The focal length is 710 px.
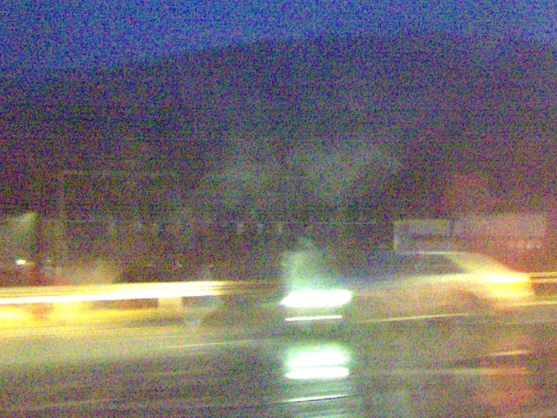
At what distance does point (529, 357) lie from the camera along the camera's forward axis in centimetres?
906

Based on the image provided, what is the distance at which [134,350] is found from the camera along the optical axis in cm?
1051

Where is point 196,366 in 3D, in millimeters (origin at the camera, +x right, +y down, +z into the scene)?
(-988, 1887, 9099)

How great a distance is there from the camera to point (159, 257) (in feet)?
65.8

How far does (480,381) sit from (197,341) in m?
5.14

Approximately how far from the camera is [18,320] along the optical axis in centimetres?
1461

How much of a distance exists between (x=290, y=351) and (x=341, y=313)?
2.89 metres

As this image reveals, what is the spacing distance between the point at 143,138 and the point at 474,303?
21.2m

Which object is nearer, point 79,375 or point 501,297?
point 79,375

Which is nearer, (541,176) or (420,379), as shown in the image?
(420,379)

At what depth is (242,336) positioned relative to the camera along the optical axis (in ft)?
38.4

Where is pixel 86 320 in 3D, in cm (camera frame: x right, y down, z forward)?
(-372, 215, 1505)

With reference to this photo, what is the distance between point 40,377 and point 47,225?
31.8 meters

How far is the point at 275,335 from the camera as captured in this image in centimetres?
1187

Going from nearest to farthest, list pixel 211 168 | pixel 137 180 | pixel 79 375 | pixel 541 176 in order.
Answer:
1. pixel 79 375
2. pixel 541 176
3. pixel 137 180
4. pixel 211 168

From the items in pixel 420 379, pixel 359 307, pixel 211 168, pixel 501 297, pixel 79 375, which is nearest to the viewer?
pixel 420 379

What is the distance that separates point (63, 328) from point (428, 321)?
7.16 m

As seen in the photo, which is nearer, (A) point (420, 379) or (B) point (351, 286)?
(A) point (420, 379)

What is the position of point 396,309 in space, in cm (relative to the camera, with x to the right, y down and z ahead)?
(212, 173, 1263)

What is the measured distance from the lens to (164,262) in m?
20.3

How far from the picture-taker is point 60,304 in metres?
17.4

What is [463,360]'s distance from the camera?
8.93 m

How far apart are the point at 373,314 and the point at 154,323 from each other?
536 cm
